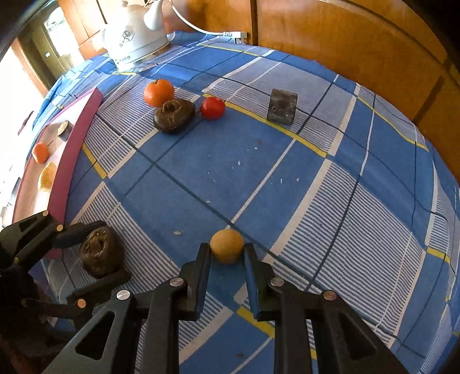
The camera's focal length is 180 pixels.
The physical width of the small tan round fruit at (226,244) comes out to 0.9 in.
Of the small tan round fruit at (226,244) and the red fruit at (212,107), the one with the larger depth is the red fruit.
